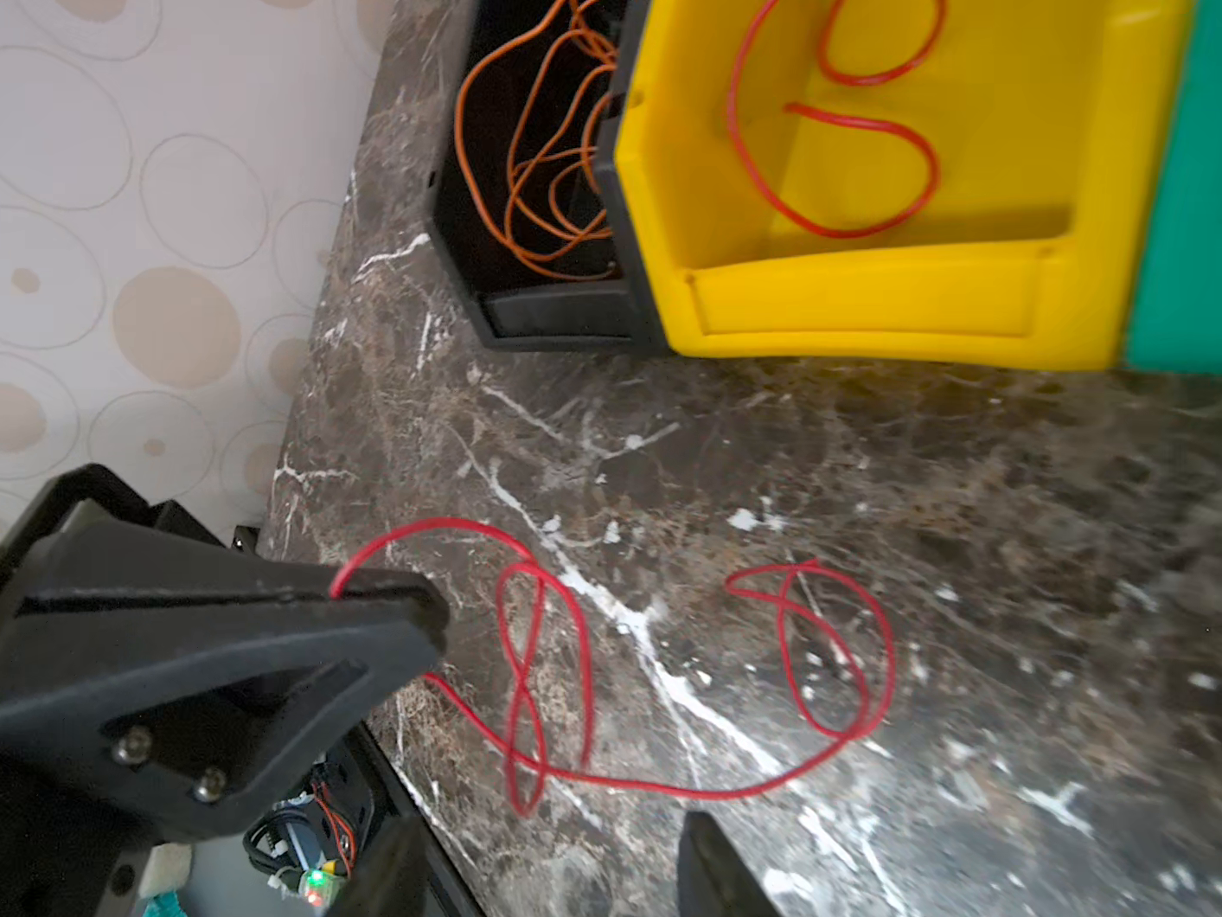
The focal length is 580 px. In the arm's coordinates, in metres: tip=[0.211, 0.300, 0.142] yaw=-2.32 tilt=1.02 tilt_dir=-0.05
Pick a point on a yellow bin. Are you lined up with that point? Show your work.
Yellow bin: pixel (1038, 99)
Spot straight below the gripper: (846, 758)
Gap right in the picture ≈ 0.077 m
Gap up in the picture ≈ 0.174 m
Picture right, in the arm's axes = (cos(yaw), sin(yaw)) = (cos(-2.32), sin(-2.32)) = (-0.681, -0.732)
Picture up, in the arm's axes = (-sin(yaw), cos(yaw)) = (0.732, -0.681)
Move = gap right × picture right + gap up × picture up = 0.077 × (-0.681, -0.732) + 0.174 × (0.732, -0.681) = (0.075, -0.175) m
Target = tip + move = (0.211, 0.300) + (0.075, -0.175) = (0.286, 0.125) m
Length of the move = √(0.075² + (-0.175)²) = 0.190 m
Lined up (within 0.02 m)? 0.190 ≥ 0.02, so no
